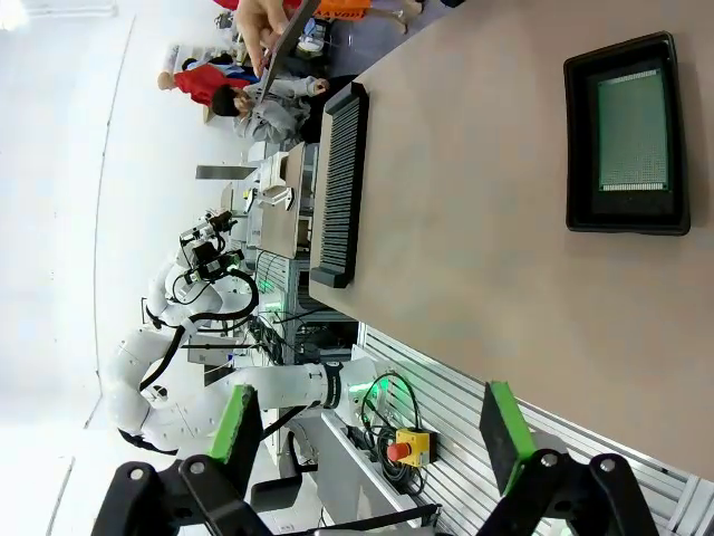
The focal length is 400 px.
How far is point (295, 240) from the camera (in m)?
2.052
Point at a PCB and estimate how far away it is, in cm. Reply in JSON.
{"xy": [635, 133], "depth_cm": 30.2}
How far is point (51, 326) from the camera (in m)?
4.297
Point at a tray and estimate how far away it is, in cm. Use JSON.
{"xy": [579, 146], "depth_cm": 35.3}
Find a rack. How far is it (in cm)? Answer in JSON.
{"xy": [343, 184], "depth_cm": 93.2}
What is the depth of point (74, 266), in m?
4.359
